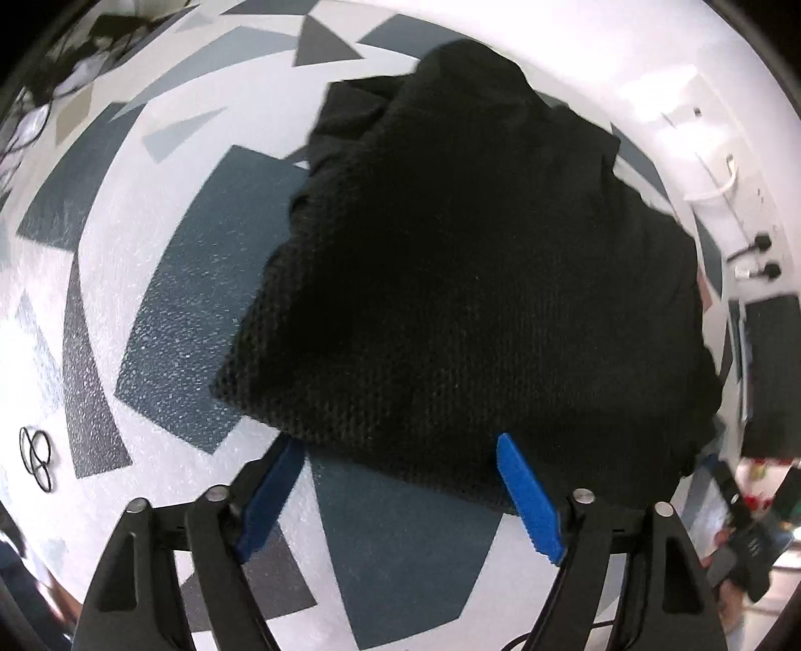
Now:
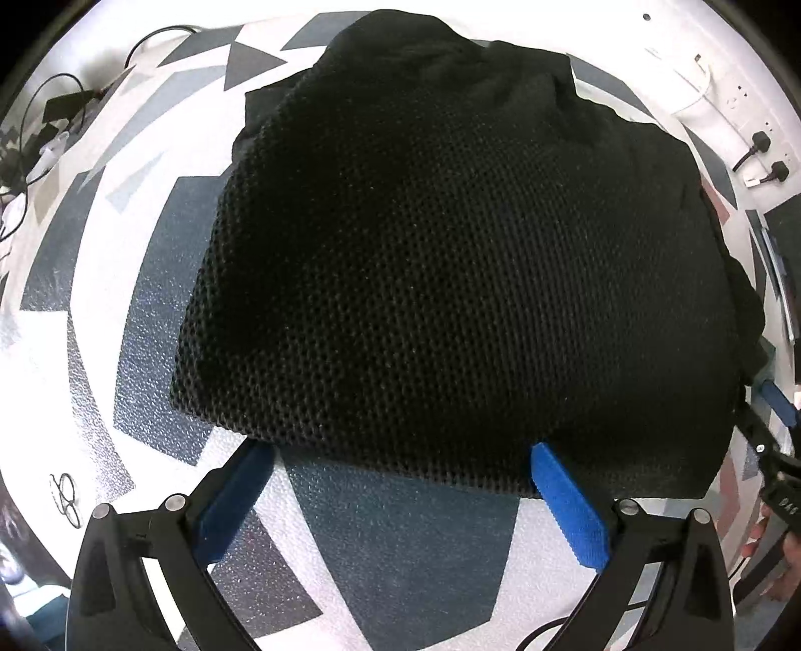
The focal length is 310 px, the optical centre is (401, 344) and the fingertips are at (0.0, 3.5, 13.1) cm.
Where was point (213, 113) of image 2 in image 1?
[279, 87]
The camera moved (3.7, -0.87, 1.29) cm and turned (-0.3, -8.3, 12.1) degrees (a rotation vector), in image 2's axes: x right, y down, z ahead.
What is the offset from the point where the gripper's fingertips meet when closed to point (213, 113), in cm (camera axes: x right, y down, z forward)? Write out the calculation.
Match in image 1: (279, 87)
Lens distortion: too large to triangulate
Depth by eye ≈ 13.6 cm
Right of the camera ≈ -12.8 cm
Down from the camera ≈ -15.7 cm
From the fingertips = (right, down, depth) - fingertips = (-12.8, -15.7, 13.6) - (0.0, 3.5, 13.1) = (-12.8, -19.2, 0.5) cm
Between the fingers? no
